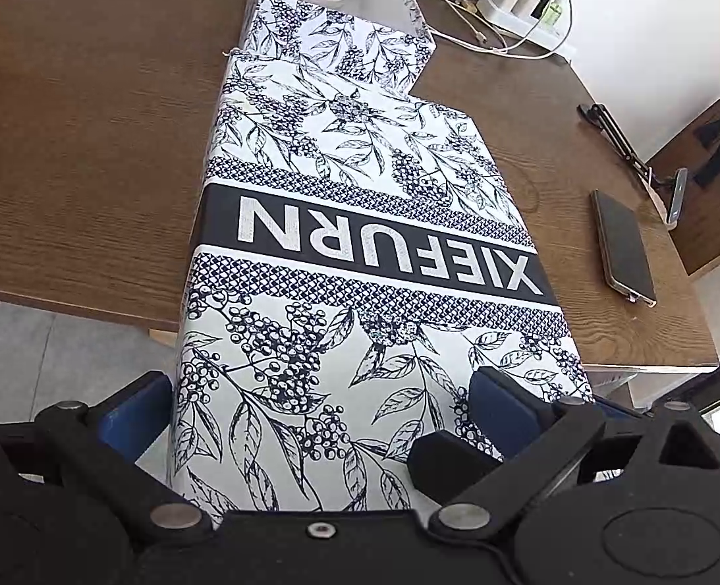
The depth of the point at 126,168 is thirty-one centimetres.
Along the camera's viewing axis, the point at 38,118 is twenty-nine centimetres out.
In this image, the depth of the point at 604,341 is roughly forty-three centimetres.
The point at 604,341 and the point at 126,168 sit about forty-four centimetres from each other.
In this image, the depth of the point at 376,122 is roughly twenty-four centimetres.
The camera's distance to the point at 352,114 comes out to twenty-four centimetres.
